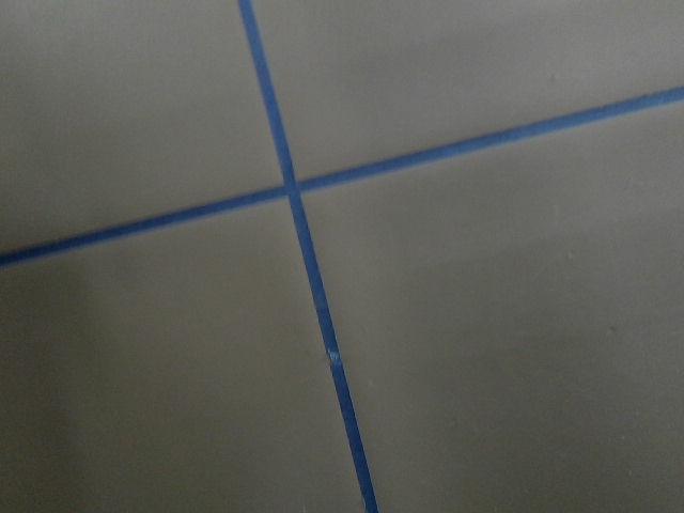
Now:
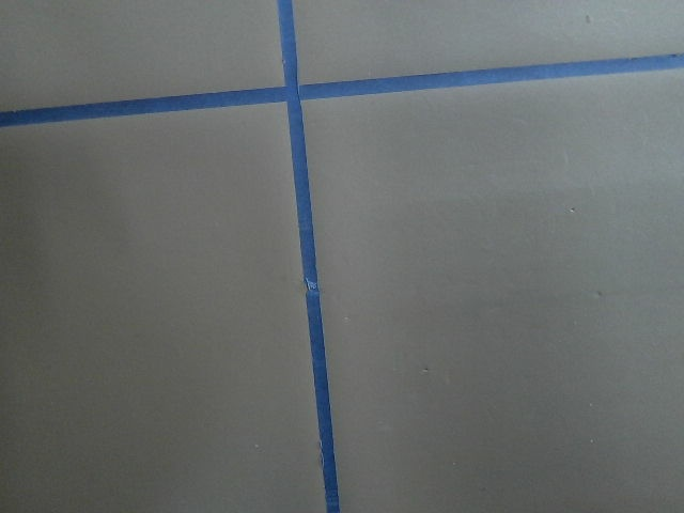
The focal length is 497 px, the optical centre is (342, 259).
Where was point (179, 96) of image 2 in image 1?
[193, 207]
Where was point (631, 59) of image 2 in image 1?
[603, 106]
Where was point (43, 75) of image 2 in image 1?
[77, 207]
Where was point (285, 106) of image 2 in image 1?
[287, 201]
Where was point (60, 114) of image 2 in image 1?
[95, 238]
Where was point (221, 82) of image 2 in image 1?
[229, 189]
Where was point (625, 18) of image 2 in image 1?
[591, 70]
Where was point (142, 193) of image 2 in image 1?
[173, 296]
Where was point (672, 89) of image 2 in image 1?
[649, 127]
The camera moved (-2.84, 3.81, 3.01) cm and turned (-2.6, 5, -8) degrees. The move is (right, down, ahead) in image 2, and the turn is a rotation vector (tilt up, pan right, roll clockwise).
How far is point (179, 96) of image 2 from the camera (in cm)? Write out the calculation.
Match in image 1: (193, 207)
Lens distortion: small
With the camera's turn undone = (193, 207) rotated by (2.6, -5, 8) degrees = (154, 158)
Parallax in y = 158 − 96 = 62 px
Pixels from centre = 158 − 259 = -101 px
Depth = (focal length × move down − pixels from centre × move ahead) / parallax = (497 × 3.81 − (-101) × 3.01) / 62 = (1893.57 − (-304.01)) / 62 = 2197.58 / 62 = 35.4 cm
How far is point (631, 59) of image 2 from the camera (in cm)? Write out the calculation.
Match in image 1: (603, 106)
Lens distortion: small
With the camera's turn undone = (603, 106) rotated by (2.6, -5, 8) degrees = (572, 122)
Parallax in y = 122 − 59 = 63 px
Pixels from centre = 122 − 259 = -137 px
Depth = (focal length × move down − pixels from centre × move ahead) / parallax = (497 × 3.81 − (-137) × 3.01) / 63 = (1893.57 − (-412.37)) / 63 = 2305.94 / 63 = 36.6 cm
